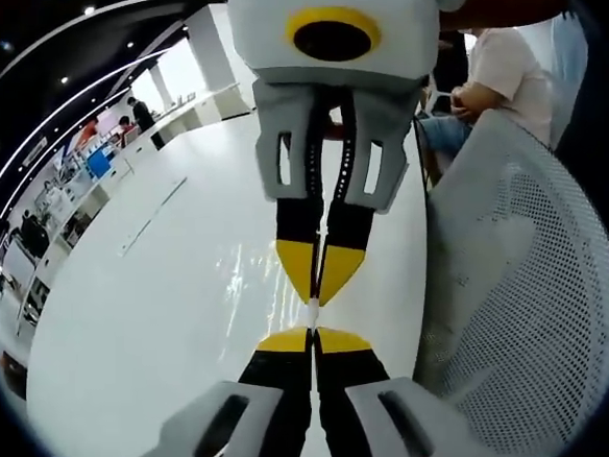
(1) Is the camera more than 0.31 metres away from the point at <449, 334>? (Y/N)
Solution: N
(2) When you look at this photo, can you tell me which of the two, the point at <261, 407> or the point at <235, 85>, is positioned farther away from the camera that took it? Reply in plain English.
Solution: Of the point at <261, 407> and the point at <235, 85>, the one farther from the camera is the point at <235, 85>.
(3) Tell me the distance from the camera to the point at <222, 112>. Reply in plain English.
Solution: The scene depth at the point at <222, 112> is 3.391 metres.
